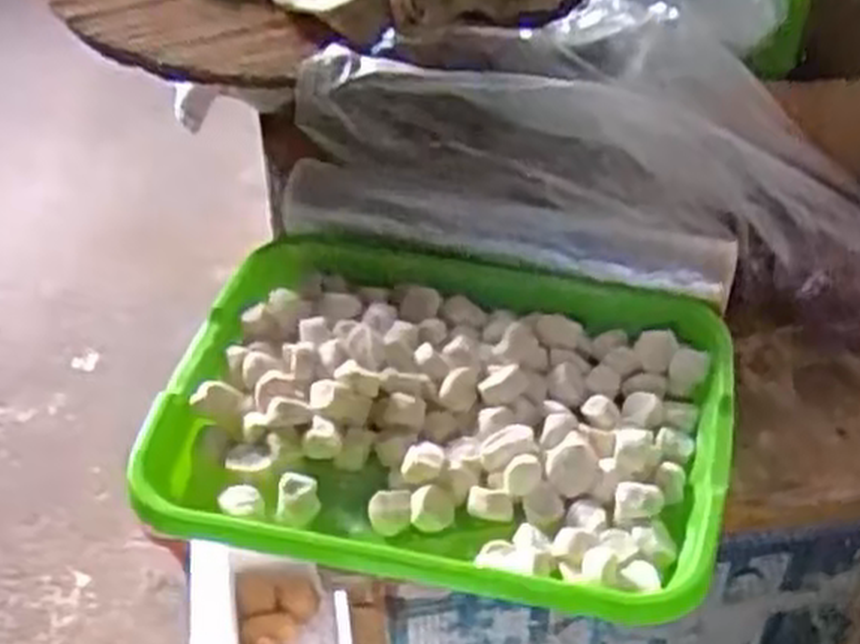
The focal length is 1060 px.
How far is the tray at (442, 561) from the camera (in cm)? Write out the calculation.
Edges: (151, 405), (725, 512)
Actual size ≈ 33.9 cm
Size in pixels = √((725 − 151)² + (512 − 405)²) = 584 px
Distance = focal length × actual size / size in pixels = 1060 × 33.9 / 584 = 61.5 cm
